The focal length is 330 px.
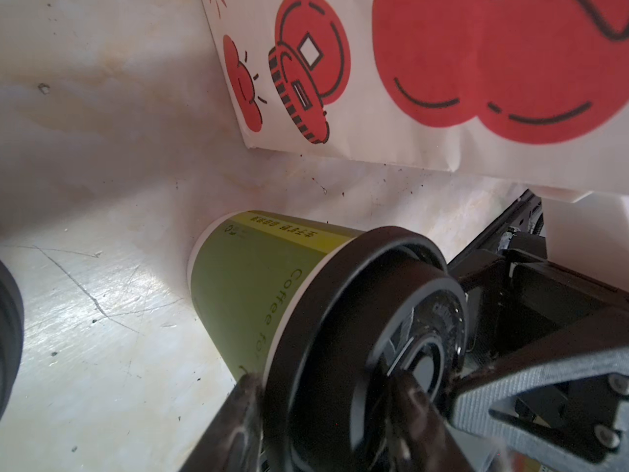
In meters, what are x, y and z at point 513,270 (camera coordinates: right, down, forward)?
(0.114, 0.018, 0.187)

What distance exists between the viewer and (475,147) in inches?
3.32

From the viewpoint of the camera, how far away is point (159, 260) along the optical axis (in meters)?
0.17

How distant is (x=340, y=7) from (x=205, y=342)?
17.4 cm

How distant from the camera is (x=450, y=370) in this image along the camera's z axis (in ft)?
0.40

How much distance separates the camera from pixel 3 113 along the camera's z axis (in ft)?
0.39

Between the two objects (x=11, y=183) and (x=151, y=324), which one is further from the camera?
(x=151, y=324)

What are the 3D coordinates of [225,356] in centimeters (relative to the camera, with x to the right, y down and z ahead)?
(-3.5, 4.4, 13.7)

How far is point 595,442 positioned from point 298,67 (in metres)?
0.18

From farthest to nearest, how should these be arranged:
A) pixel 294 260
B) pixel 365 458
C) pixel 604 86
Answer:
pixel 294 260 → pixel 365 458 → pixel 604 86

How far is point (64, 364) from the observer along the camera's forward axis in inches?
6.03

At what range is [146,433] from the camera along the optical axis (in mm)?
187

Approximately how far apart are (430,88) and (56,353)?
178 mm

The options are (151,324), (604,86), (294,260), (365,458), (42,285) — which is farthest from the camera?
(151,324)

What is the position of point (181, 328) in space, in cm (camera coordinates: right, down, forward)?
(-7.2, 4.6, 18.5)

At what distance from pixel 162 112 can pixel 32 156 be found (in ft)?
0.17

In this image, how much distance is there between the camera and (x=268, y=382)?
0.09m

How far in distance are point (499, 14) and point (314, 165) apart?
15.6 cm

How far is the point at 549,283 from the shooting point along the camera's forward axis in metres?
0.16

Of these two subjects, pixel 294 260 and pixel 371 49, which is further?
pixel 294 260

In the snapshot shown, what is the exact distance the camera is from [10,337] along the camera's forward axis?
0.11m

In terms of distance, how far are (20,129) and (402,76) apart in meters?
0.14

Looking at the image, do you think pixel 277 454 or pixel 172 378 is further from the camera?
pixel 172 378
